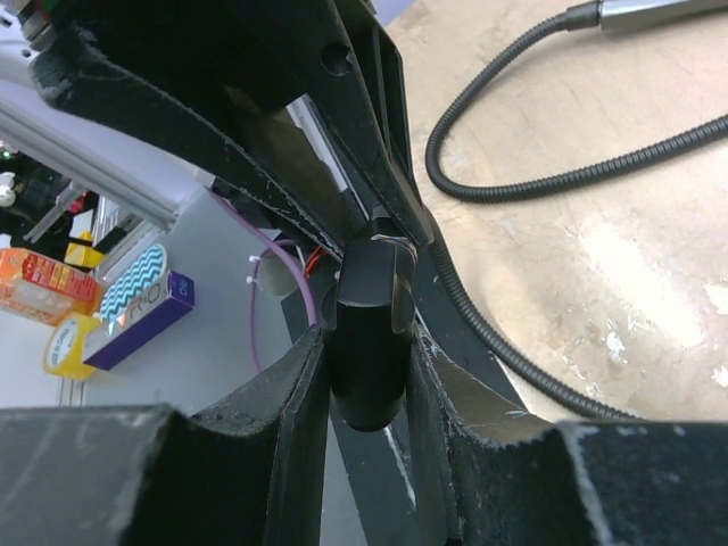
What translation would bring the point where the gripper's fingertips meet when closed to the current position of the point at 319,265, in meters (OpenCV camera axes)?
(-0.056, -0.033, 0.327)

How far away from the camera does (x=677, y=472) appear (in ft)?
0.101

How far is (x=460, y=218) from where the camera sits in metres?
0.411

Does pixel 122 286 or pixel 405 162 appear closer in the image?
pixel 405 162

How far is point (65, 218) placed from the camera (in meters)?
1.292

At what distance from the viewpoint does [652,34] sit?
0.377m

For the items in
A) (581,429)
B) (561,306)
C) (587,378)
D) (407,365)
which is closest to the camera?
(581,429)

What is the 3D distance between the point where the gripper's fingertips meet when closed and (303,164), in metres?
0.071

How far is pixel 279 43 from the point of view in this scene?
113 millimetres

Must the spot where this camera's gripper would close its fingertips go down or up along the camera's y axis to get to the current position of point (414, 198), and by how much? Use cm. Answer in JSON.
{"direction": "up", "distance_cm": 4.8}

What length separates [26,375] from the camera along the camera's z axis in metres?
0.758

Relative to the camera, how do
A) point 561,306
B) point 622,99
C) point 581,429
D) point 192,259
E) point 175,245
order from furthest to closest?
point 175,245 > point 192,259 > point 622,99 > point 561,306 > point 581,429

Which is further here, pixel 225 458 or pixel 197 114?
pixel 197 114

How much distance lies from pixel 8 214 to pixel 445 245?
55.28 inches

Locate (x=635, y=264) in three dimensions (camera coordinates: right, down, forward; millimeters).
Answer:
(182, -11, 309)

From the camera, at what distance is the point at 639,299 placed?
29.8 cm

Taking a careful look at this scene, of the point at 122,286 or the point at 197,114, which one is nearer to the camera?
the point at 197,114

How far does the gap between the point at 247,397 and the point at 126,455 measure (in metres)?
0.054

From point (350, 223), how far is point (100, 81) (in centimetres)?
9.9

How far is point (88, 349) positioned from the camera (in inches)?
24.24

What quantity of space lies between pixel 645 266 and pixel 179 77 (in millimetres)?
305

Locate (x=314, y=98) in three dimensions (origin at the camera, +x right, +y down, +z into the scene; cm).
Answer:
(-1.7, -5.2, 12.7)

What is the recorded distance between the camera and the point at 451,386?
91 millimetres

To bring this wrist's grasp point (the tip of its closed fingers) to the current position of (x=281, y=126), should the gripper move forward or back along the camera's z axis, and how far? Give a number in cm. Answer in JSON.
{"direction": "forward", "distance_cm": 2.1}

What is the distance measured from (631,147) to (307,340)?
334mm

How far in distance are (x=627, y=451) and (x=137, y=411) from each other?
1.44 inches

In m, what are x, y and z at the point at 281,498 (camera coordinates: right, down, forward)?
(-0.013, 0.030, 0.062)
